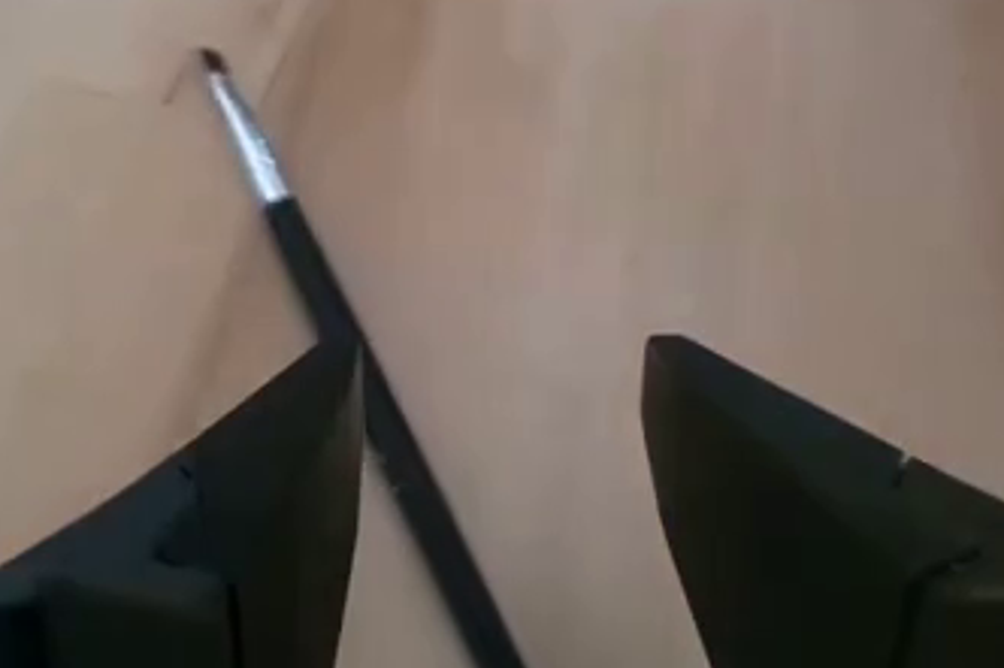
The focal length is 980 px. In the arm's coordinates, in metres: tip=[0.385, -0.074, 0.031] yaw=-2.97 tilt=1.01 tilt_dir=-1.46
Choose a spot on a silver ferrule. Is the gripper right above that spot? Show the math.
Silver ferrule: at (249, 143)
Where the gripper would land: (473, 504)
Offset right in the image ≈ -0.037 m
Offset up in the image ≈ 0.061 m
Image right, in the arm's axes = (cos(yaw), sin(yaw)) = (cos(-2.97), sin(-2.97)) = (-0.985, -0.171)
Image up, in the arm's axes = (-sin(yaw), cos(yaw)) = (0.171, -0.985)
Move = offset right · image right + offset up · image up = -0.037 · (-0.985, -0.171) + 0.061 · (0.171, -0.985) = (0.047, -0.054) m
Target = tip + move = (0.385, -0.074) + (0.047, -0.054) = (0.432, -0.128) m
Distance to move = √(0.047² + (-0.054)²) = 0.072 m
Lined up (within 0.02 m)? 0.072 ≥ 0.02, so no
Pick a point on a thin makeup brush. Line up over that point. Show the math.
Thin makeup brush: at (331, 312)
Where the gripper would land: (473, 504)
Offset right in the image ≈ -0.022 m
Offset up in the image ≈ 0.028 m
Image right, in the arm's axes = (cos(yaw), sin(yaw)) = (cos(-2.97), sin(-2.97)) = (-0.985, -0.171)
Image up, in the arm's axes = (-sin(yaw), cos(yaw)) = (0.171, -0.985)
Move = offset right · image right + offset up · image up = -0.022 · (-0.985, -0.171) + 0.028 · (0.171, -0.985) = (0.026, -0.024) m
Target = tip + move = (0.385, -0.074) + (0.026, -0.024) = (0.411, -0.098) m
Distance to move = √(0.026² + (-0.024)²) = 0.035 m
Already lined up (within 0.02 m)? 0.035 ≥ 0.02, so no
